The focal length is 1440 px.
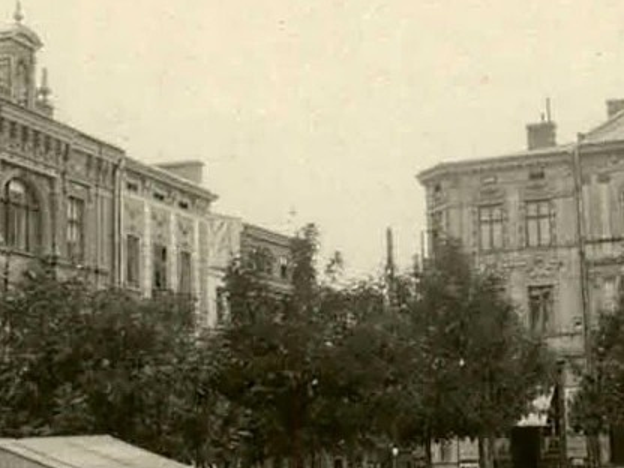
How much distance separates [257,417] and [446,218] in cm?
3436

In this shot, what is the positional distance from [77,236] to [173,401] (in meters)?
16.5

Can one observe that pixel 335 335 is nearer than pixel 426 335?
Yes

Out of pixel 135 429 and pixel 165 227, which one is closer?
pixel 135 429

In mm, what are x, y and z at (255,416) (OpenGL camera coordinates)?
(-1047, -3392, -26824)

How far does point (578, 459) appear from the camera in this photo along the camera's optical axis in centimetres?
5536

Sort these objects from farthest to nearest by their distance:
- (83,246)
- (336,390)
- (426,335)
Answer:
1. (83,246)
2. (426,335)
3. (336,390)

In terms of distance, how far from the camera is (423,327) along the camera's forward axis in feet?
114

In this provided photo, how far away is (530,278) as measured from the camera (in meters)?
58.4

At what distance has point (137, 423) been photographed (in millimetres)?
29792

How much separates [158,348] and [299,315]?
16.3ft

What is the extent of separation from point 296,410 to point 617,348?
2424 centimetres

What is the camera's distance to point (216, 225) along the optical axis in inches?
2402

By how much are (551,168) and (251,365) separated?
111ft

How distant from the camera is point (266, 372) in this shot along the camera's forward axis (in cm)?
2659

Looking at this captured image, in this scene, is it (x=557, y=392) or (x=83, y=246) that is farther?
(x=557, y=392)

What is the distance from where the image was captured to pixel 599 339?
50.4 m

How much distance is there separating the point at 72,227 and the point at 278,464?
62.7 ft

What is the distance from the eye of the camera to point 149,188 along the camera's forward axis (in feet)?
166

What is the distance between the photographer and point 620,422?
48.6m

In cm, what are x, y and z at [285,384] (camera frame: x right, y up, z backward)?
(-49, -279, -2667)

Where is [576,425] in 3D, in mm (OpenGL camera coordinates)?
(9299, -6719, -50807)

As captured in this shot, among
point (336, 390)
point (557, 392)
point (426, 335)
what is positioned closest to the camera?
point (336, 390)
